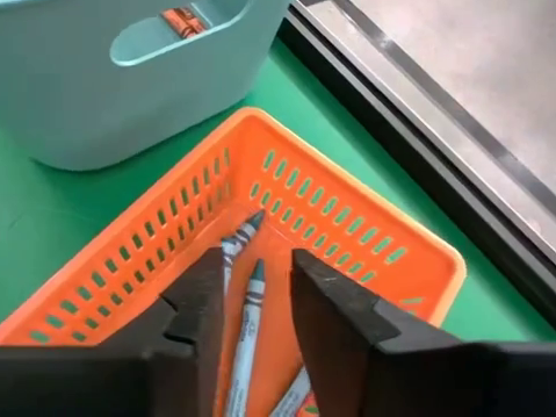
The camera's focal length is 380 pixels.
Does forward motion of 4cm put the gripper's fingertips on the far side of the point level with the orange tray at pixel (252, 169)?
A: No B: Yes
A
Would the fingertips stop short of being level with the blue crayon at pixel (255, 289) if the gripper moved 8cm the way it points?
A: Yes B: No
B
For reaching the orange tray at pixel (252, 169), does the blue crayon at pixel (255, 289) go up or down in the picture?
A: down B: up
B
